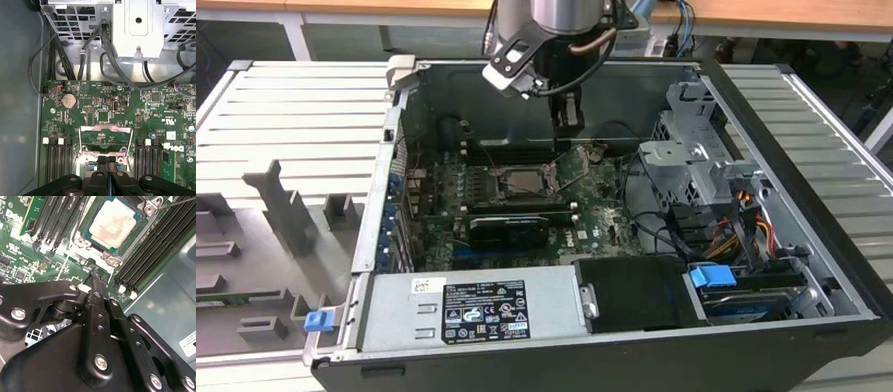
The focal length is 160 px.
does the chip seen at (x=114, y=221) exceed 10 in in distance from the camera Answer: no
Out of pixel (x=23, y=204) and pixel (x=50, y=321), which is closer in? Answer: pixel (x=50, y=321)
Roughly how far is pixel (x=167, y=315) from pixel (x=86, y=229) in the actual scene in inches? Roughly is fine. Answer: 5 in
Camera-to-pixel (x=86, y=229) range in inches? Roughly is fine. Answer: 7 in
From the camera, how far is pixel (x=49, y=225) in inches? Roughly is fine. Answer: 7 in
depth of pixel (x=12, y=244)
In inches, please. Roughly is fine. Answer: 8 in
